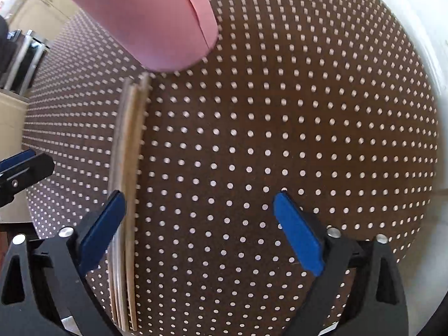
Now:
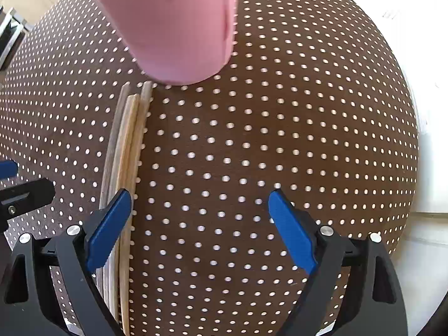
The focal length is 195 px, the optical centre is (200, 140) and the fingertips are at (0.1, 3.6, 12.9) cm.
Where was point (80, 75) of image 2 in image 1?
[93, 76]
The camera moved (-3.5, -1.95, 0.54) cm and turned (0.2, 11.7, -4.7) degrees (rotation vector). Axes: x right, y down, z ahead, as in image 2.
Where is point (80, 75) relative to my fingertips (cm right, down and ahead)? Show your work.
Match in image 1: (93, 76)
Lens distortion: noticeable, but triangulation still works here
Corrected for the turn = (93, 76) rotated by (-0.2, -11.7, 4.7) degrees = (41, 56)
Parallax in x = 41 − 80 = -39 px
Pixels from centre = 41 − 200 = -159 px
Depth = (focal length × move right − pixels from centre × move ahead) ÷ parallax = (195 × (-3.5) − (-159) × 0.54) ÷ (-39) = (-682.5 − (-85.86)) ÷ (-39) = -596.64 ÷ (-39) = 15.3 cm
Right of the camera ≈ -11.4 cm
Down from the camera ≈ -6.2 cm
Offset = (right, down, depth) − fingertips = (-11.4, -6.2, 15.3) − (0.1, 3.6, 12.9) = (-11.5, -9.8, 2.4) cm
Is that point where the fingertips would close? no
